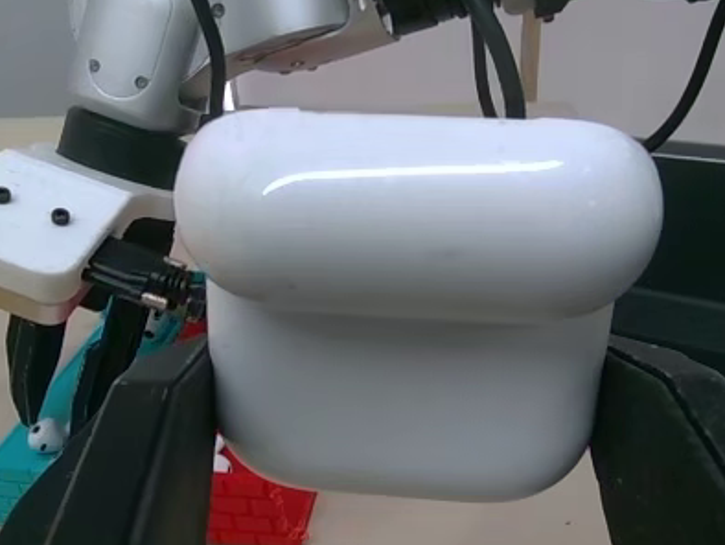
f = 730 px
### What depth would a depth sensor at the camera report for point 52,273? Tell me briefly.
Roughly 203 mm from the viewpoint.

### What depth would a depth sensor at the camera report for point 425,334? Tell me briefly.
Roughly 84 mm from the viewpoint.

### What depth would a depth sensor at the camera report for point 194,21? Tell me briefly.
Roughly 258 mm from the viewpoint.

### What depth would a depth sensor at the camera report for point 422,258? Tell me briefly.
Roughly 72 mm from the viewpoint.

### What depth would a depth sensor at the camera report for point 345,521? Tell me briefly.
Roughly 246 mm from the viewpoint.

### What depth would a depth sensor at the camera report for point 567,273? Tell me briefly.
Roughly 72 mm from the viewpoint.

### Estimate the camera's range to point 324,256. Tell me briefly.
It's about 73 mm away.

